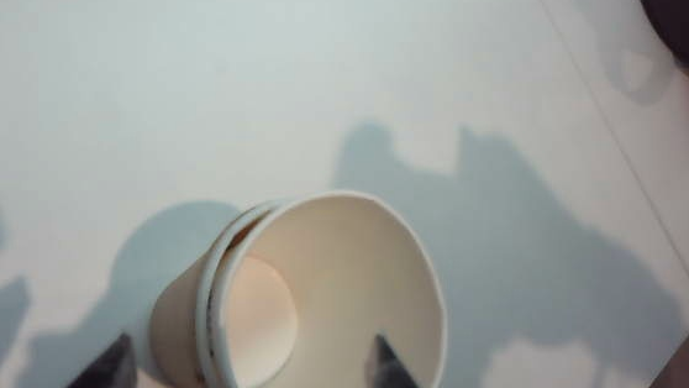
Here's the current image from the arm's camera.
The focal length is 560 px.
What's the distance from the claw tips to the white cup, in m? About 0.178 meters
